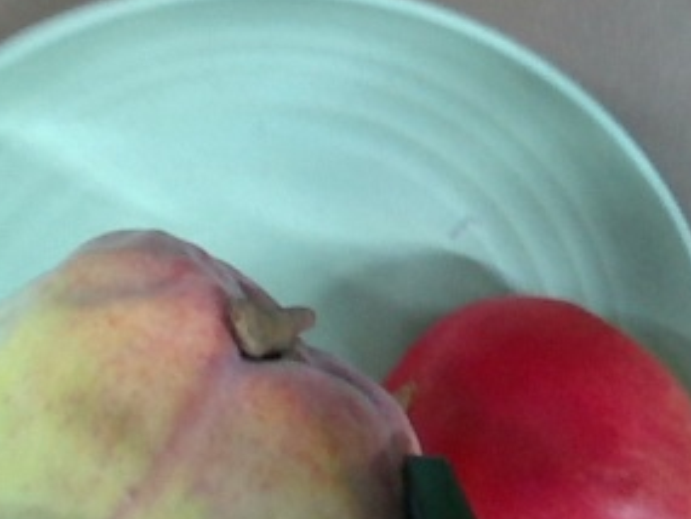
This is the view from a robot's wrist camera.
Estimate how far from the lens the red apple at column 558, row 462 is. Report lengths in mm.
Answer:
about 197 millimeters
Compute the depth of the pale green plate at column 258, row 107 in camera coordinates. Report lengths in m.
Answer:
about 0.221 meters
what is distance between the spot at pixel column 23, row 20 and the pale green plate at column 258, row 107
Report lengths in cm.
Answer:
about 6.0 centimeters
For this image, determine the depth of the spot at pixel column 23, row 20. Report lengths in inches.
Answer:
about 8.3 inches
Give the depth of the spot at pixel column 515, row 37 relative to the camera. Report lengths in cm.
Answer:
about 23.4 centimeters
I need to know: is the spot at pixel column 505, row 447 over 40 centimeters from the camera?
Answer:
no
